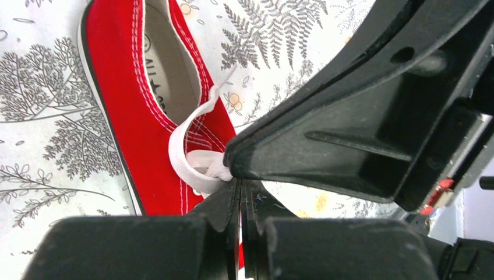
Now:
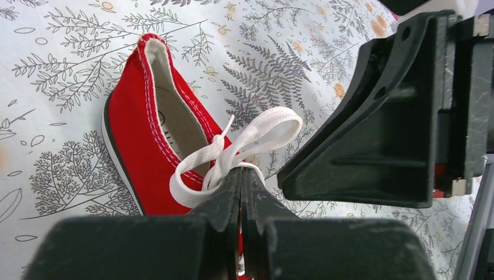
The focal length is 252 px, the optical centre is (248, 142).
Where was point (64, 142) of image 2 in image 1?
[32, 44]
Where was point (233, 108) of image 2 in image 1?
[229, 42]
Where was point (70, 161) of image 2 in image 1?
[39, 68]
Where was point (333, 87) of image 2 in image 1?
[344, 40]
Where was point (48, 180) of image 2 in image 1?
[13, 85]
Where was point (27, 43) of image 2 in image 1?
out of view
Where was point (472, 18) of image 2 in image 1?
out of view
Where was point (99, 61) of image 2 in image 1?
out of view
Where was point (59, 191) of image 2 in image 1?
[26, 99]
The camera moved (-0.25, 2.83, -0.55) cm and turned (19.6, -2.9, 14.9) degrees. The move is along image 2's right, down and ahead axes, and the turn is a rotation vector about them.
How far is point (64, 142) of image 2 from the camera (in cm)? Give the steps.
Match in image 1: (32, 44)
Lens distortion: small
Without the rotation = (32, 44) rotated by (-19.6, 2.9, -14.9) degrees = (54, 188)
Disparity in y = 188 − 142 = 46 px
Pixels from centre = 188 − 142 = 46 px
Depth = (focal length × move down − pixels from centre × move ahead) ÷ disparity = (252 × 2.83 − 46 × (-0.55)) ÷ 46 = (713.16 − (-25.3)) ÷ 46 = 738.46 ÷ 46 = 16.1 cm
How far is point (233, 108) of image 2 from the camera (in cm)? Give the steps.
Match in image 1: (229, 42)
Lens distortion: small
Without the rotation = (229, 42) rotated by (-19.6, 2.9, -14.9) degrees = (230, 138)
Disparity in y = 138 − 108 = 30 px
Pixels from centre = 138 − 142 = -4 px
Depth = (focal length × move down − pixels from centre × move ahead) ÷ disparity = (252 × 2.83 − (-4) × (-0.55)) ÷ 30 = (713.16 − 2.2) ÷ 30 = 710.96 ÷ 30 = 23.7 cm
